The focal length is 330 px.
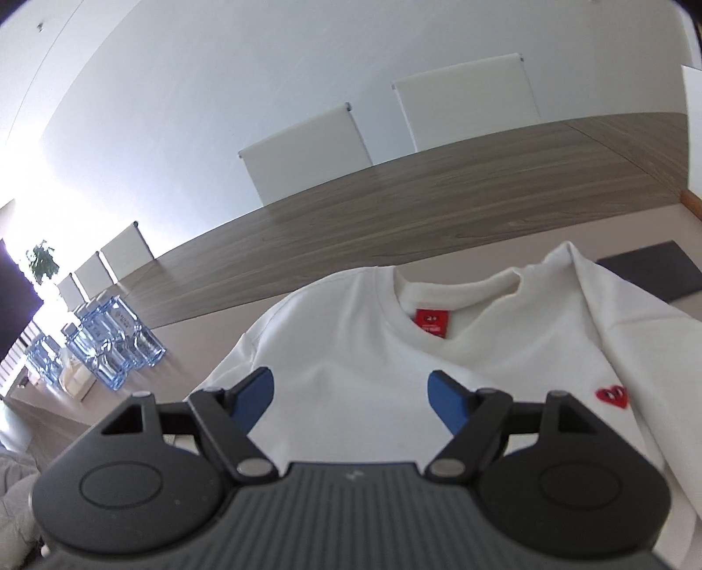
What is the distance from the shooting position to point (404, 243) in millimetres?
534

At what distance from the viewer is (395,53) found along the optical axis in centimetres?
148.3

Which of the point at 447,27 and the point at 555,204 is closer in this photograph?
the point at 555,204

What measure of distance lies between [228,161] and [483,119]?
1.888 metres

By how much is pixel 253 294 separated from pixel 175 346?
20.3 centimetres

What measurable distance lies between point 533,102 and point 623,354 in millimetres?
767

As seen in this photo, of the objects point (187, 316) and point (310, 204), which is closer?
point (187, 316)

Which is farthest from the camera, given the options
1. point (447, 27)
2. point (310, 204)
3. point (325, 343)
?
point (447, 27)

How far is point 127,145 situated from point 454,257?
9.211 ft

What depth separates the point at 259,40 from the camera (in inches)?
58.86

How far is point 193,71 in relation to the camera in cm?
164.0

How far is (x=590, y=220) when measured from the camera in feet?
1.246

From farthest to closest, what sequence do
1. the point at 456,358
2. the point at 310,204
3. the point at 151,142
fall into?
the point at 151,142 > the point at 310,204 > the point at 456,358

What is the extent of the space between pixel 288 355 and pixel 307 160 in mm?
653

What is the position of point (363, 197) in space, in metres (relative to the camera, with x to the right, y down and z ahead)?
(0.029, -0.248, 0.767)

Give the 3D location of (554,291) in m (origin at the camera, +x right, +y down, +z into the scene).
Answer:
(0.231, -0.011, 0.325)

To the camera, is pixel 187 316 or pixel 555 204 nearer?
pixel 555 204

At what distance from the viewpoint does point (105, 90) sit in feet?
5.514

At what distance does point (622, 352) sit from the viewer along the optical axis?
21.6 centimetres

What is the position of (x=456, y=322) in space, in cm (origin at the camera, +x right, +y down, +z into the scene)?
(11.8, 2.3, 35.9)

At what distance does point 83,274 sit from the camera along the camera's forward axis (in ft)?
5.074

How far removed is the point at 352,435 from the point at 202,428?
0.257 meters

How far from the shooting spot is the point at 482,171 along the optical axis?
2.061 ft
